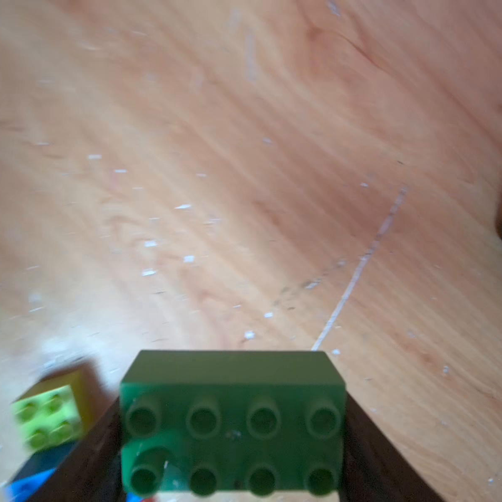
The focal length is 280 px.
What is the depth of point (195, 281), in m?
0.194
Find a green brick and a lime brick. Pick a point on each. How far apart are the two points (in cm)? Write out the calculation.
Green brick: pixel (232, 421), depth ≈ 6.8 cm
Lime brick: pixel (51, 412), depth ≈ 17.4 cm
Difference in the image plane ≈ 12.6 cm
Depth difference = 17.4 - 6.8 = 10.6 cm
Total distance = √(difference in the image plane² + depth difference²) = √(12.6² + 10.6²) = 16.5 cm
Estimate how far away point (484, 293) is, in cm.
20.7
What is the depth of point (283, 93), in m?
0.194
